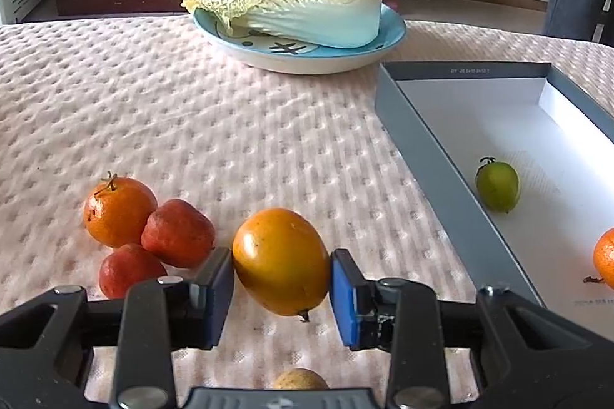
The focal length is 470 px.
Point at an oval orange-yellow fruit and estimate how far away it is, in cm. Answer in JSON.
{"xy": [281, 262], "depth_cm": 13.8}
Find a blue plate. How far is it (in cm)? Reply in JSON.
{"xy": [302, 59], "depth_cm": 36.2}
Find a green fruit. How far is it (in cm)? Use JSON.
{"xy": [498, 186], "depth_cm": 26.1}
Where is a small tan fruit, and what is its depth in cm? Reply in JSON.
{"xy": [299, 379], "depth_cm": 16.8}
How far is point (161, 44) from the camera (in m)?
0.443
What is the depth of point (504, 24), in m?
2.081
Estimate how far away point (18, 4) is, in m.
1.586
